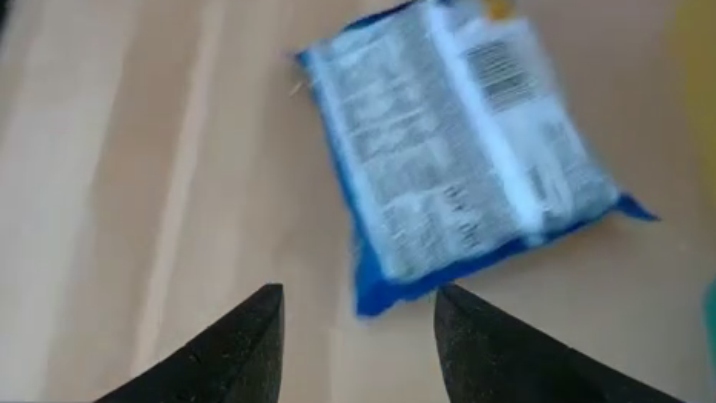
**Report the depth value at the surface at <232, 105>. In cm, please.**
26.7 cm

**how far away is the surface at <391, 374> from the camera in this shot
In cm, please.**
20.9 cm

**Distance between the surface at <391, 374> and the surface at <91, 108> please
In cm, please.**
22.5 cm

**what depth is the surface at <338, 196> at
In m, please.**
0.240 m

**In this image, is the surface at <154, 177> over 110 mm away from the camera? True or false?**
true

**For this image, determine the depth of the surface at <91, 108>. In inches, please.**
11.0 in

